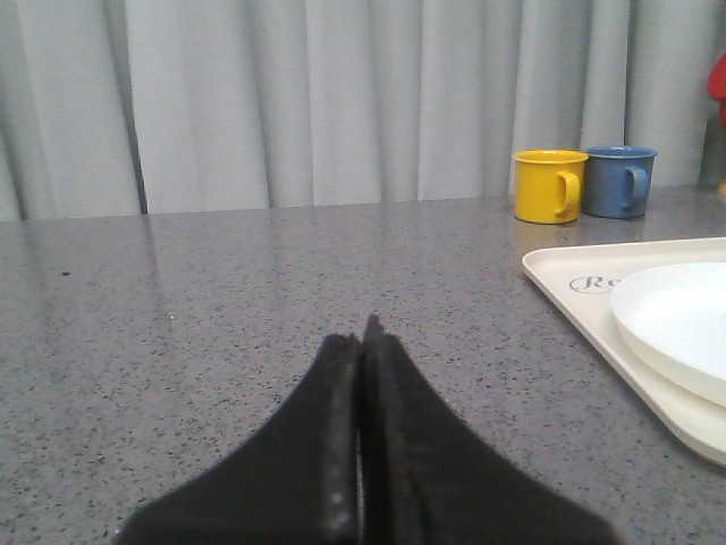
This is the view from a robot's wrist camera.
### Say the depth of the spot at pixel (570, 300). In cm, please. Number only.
39.9

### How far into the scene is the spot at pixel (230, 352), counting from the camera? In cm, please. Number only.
35.3

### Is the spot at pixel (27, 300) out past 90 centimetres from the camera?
No

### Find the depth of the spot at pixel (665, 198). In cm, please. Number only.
67.4

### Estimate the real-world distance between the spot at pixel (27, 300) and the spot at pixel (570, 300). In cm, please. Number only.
42.3

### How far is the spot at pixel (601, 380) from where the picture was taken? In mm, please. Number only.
303

